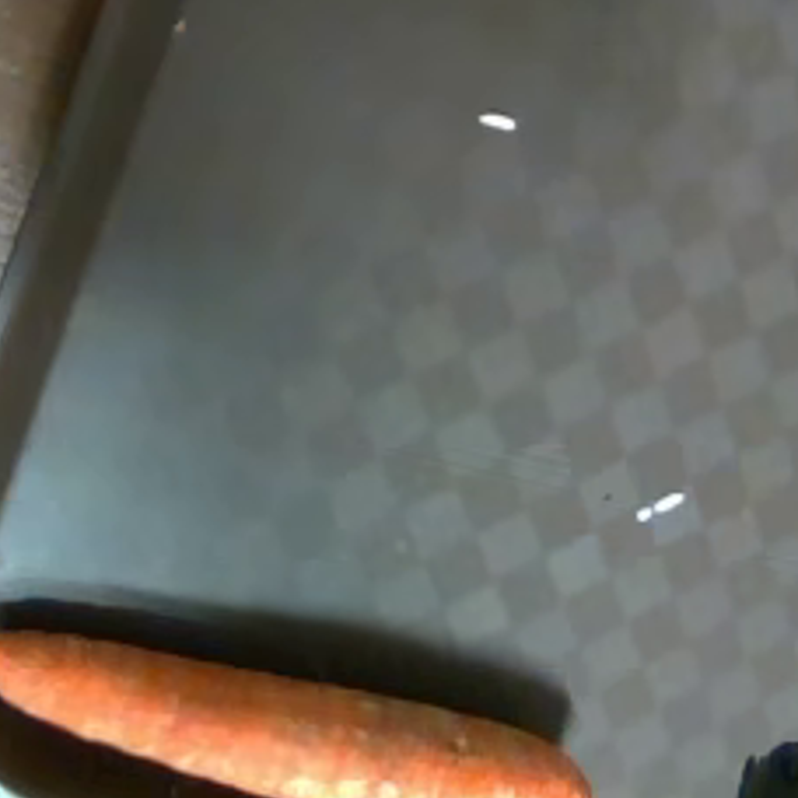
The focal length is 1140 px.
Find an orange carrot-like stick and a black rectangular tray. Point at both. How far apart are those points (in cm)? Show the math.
Orange carrot-like stick: pixel (421, 771), depth ~ 22.6 cm
Black rectangular tray: pixel (722, 337), depth ~ 24.7 cm
Gap in the image plane ~ 11.0 cm
Depth gap = 24.7 - 22.6 = 2.1 cm
Total distance = sqrt(gap in the image plane**2 + depth gap**2) = sqrt(11.0**2 + 2.1**2) = 11.2 cm
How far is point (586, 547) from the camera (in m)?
0.25
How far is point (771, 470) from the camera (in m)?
0.26
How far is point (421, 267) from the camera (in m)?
0.23
